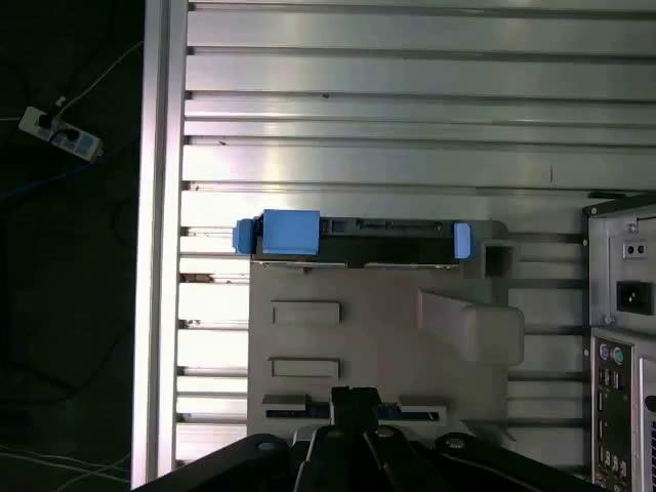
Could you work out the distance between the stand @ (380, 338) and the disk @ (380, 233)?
0.166 meters

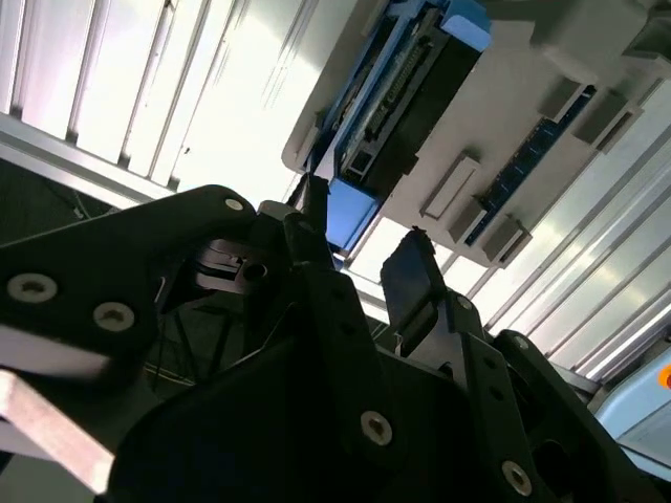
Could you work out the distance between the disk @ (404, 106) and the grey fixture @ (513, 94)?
0.180 meters

